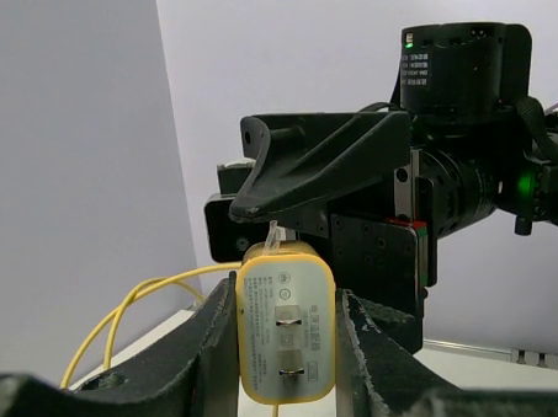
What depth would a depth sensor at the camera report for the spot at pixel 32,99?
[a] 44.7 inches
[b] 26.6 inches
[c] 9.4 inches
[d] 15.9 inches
[b]
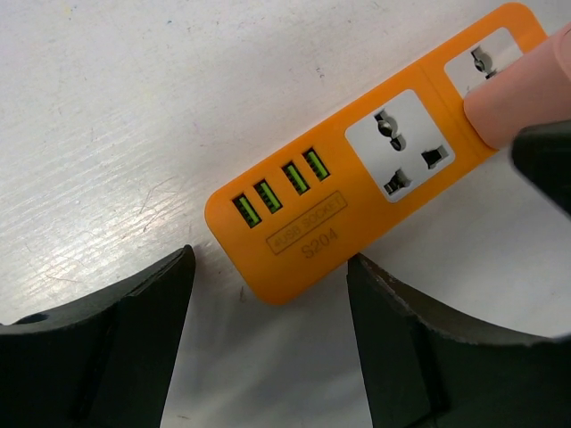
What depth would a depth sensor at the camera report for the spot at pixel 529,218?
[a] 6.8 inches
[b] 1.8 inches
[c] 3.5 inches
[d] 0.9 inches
[a]
